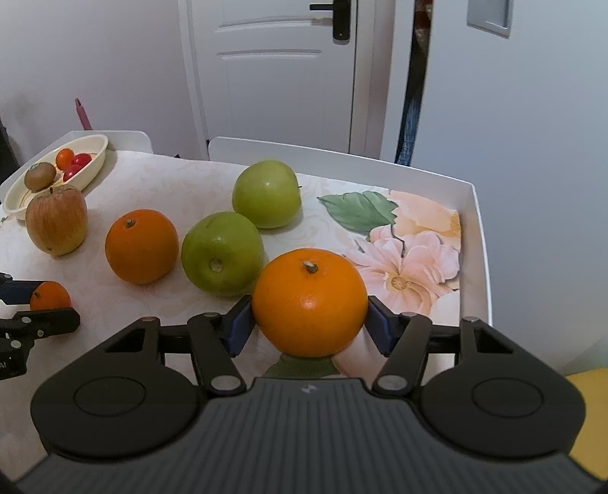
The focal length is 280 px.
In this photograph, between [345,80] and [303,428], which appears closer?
[303,428]

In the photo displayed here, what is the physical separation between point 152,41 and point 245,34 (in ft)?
1.370

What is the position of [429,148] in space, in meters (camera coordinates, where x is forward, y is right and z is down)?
(0.284, 0.136, -0.094)

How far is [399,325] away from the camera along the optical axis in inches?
3.93

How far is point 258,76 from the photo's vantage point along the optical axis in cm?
108.2

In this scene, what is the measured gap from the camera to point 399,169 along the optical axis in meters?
0.234

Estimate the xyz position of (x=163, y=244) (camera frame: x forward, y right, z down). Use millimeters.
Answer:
(177, -98, 8)

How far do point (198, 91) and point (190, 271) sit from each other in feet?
4.490

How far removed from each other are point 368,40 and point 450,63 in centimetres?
82.0

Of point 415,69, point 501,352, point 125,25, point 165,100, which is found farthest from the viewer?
point 165,100

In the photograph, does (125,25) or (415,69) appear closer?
(415,69)

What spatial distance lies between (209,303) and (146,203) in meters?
0.153

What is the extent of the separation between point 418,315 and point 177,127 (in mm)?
1446

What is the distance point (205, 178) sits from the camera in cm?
28.8

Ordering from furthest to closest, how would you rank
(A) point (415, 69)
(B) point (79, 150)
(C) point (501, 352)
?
(B) point (79, 150) → (A) point (415, 69) → (C) point (501, 352)

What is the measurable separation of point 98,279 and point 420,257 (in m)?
0.261

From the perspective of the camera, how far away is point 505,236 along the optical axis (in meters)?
0.315

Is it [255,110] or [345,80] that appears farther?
[255,110]

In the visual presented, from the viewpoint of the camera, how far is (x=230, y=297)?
7.11 inches

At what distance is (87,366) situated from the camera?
0.165 ft

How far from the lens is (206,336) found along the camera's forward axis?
8.0 centimetres

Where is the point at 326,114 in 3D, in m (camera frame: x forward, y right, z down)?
(1.106, 0.081, -0.492)

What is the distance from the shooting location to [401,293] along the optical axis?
0.596 ft
